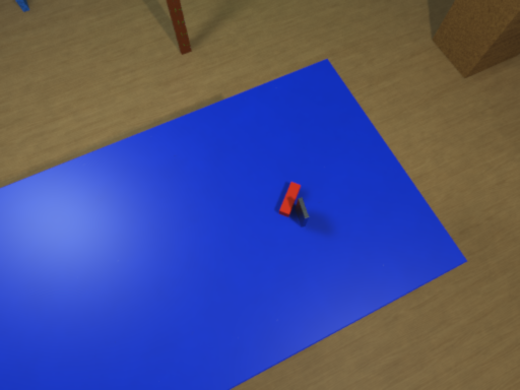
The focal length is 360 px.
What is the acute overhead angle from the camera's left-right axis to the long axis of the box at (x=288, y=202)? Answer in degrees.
68
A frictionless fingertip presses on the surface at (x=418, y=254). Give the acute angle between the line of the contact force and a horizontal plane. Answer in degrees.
90
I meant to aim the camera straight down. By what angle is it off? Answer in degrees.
21
